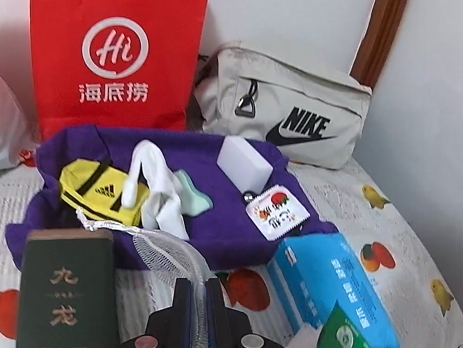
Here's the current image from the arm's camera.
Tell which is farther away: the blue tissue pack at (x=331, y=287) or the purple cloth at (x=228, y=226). The purple cloth sits farther back.
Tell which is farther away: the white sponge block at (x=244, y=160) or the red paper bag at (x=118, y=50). The white sponge block sits farther back.
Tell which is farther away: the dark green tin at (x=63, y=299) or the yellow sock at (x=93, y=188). The yellow sock sits farther back.
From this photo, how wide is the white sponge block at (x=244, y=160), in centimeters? Looks like 5.6 cm.
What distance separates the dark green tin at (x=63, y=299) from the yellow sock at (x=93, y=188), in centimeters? They're about 16.3 cm apart.
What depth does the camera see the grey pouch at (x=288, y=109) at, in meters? 0.426 m from the camera.
